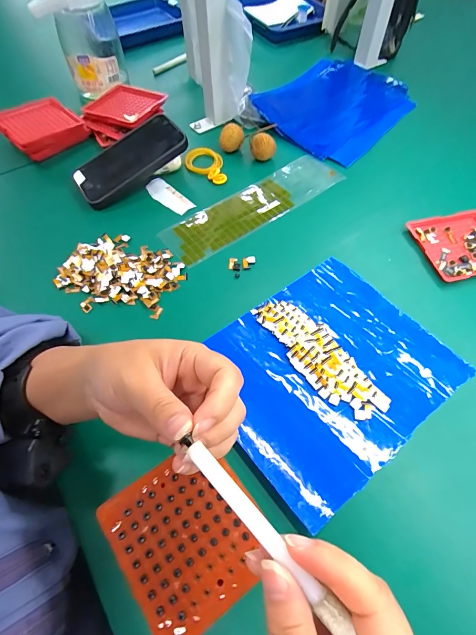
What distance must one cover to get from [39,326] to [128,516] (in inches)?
6.40

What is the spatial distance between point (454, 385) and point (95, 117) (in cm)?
60.2

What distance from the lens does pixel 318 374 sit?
0.32m

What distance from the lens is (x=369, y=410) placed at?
0.974 feet

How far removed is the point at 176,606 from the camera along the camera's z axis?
0.551ft

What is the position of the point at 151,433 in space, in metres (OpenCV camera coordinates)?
(-0.057, 0.078, 0.209)

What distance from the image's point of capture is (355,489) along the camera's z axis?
0.26 meters

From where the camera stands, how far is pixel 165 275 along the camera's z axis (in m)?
0.38

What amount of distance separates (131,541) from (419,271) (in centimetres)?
40.0

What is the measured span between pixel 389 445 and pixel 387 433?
0.01 meters

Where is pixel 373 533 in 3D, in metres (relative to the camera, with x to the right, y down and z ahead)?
(0.108, 0.173, 0.249)

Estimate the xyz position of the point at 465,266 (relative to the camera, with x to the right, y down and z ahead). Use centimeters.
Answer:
(26.5, -5.7, 39.0)

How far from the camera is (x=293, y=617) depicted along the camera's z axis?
12.0 cm

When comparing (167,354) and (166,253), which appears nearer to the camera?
(167,354)

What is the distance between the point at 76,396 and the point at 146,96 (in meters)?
0.53

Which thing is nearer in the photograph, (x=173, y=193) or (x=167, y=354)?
(x=167, y=354)

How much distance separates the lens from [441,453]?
28.8 cm

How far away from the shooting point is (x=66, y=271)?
0.38 meters

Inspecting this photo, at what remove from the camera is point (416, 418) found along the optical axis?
29.6 centimetres

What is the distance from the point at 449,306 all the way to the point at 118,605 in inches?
16.67

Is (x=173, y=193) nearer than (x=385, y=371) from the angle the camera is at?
No

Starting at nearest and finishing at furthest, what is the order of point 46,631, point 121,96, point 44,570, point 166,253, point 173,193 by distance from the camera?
point 46,631, point 44,570, point 166,253, point 173,193, point 121,96

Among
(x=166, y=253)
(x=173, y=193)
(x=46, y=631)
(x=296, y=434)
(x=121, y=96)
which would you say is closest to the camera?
(x=46, y=631)
